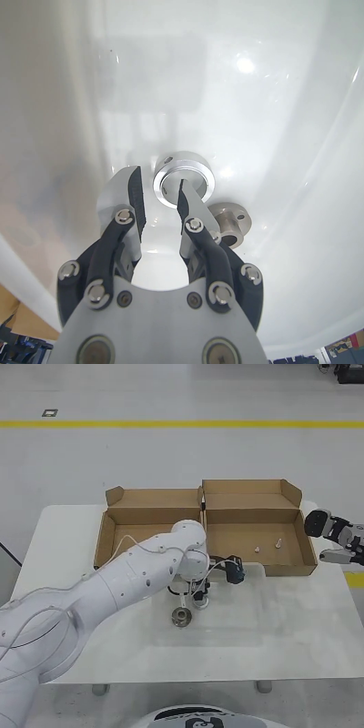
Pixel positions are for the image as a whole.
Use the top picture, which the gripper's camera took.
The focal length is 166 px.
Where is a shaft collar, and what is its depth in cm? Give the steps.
Position in the image: (185, 160)
Edges: (152, 186), (211, 171)
Apparent size = √((211 - 152)² + (186 - 171)²) = 61 px
True size ≈ 4.9 cm
Distance from the camera = focal length · true size / apparent size = 166 · 4.9 / 61 = 13.3 cm
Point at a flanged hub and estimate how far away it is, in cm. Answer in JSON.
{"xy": [234, 220], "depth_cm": 15.3}
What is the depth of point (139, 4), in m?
0.082
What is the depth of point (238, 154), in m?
0.131
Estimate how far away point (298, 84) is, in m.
0.101
